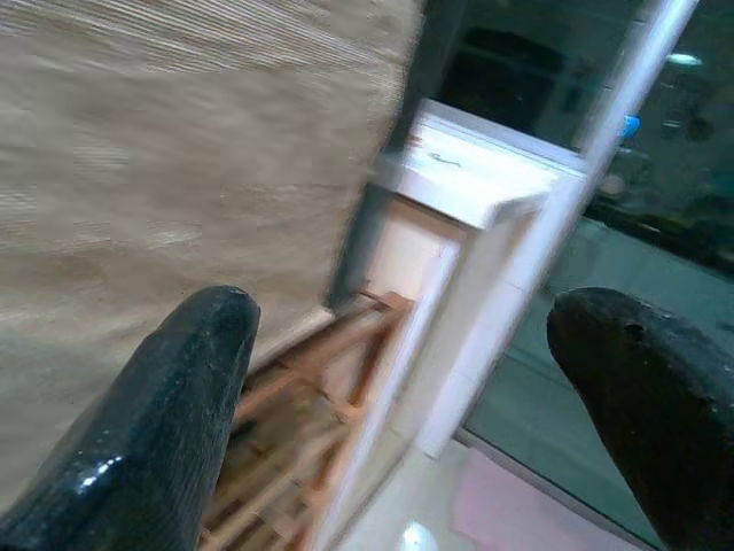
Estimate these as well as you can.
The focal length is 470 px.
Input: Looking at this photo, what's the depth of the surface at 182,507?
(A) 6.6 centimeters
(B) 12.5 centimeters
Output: (A) 6.6 centimeters
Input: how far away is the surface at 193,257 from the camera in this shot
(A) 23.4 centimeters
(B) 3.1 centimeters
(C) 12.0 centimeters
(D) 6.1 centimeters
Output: (A) 23.4 centimeters
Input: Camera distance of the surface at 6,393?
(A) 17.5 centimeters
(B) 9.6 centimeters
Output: (A) 17.5 centimeters
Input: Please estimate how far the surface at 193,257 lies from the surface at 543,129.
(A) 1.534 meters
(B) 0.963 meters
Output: (B) 0.963 meters
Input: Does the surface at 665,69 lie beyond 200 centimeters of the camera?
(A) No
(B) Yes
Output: (A) No
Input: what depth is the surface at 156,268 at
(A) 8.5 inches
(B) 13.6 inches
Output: (A) 8.5 inches
